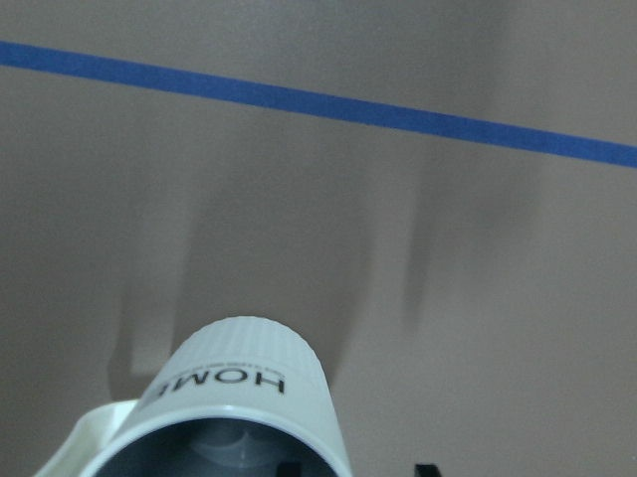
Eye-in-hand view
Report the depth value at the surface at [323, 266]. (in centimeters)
21.5cm

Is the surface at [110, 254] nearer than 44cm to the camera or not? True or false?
True

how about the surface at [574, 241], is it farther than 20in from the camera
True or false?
False

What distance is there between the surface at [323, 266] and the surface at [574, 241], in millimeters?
123mm

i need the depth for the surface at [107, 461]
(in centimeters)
12.5cm

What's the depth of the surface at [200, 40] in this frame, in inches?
7.9in

